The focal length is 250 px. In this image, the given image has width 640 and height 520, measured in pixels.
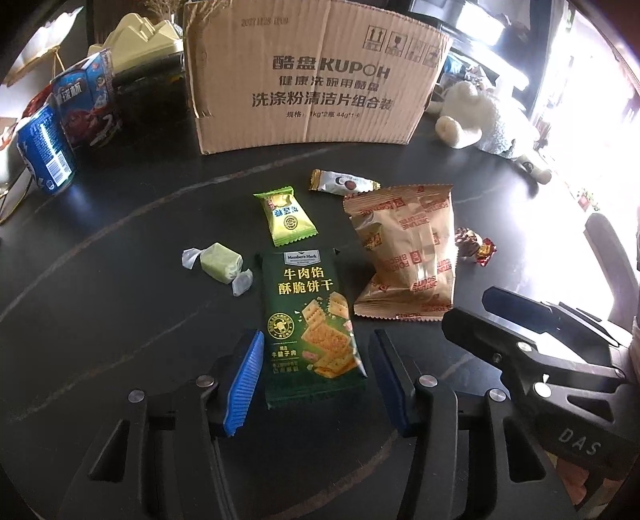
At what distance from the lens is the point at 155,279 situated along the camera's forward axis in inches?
5.30

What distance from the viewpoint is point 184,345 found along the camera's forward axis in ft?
0.391

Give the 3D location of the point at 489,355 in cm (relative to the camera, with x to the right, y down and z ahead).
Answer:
(7.6, 3.7, 8.4)

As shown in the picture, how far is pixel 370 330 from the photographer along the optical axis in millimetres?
139

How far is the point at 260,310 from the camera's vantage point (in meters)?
0.136

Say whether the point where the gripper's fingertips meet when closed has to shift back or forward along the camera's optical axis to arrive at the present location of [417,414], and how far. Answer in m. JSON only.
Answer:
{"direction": "back", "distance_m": 0.066}

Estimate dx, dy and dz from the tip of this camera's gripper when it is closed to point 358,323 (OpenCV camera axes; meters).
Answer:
(0.025, -0.005, 0.009)

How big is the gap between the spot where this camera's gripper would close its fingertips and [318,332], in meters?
0.008

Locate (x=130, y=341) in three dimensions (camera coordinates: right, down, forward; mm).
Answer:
(-113, 42, 112)

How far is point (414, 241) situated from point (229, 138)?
0.179m

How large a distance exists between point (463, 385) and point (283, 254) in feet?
0.468

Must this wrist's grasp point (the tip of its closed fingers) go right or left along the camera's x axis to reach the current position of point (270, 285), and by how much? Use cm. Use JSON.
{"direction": "left", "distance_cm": 2.5}

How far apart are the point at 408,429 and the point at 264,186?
184 millimetres

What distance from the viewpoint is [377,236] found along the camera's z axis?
0.424 feet

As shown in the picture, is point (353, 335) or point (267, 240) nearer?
point (353, 335)

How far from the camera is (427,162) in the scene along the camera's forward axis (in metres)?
0.242

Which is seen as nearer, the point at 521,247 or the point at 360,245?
the point at 360,245

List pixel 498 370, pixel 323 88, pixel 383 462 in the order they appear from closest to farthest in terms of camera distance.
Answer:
pixel 383 462 → pixel 498 370 → pixel 323 88

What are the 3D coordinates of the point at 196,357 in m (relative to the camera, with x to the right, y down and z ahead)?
(-0.066, 0.047, 0.117)

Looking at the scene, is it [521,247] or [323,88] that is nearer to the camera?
[323,88]

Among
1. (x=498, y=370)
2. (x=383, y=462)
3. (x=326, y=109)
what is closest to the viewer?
(x=383, y=462)

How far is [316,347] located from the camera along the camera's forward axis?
0.395 feet

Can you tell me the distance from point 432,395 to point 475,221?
0.205 meters

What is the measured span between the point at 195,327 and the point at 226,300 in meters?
0.025

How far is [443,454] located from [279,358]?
0.294 ft

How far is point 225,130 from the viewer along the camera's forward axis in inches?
7.02

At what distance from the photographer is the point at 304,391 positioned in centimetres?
11.5
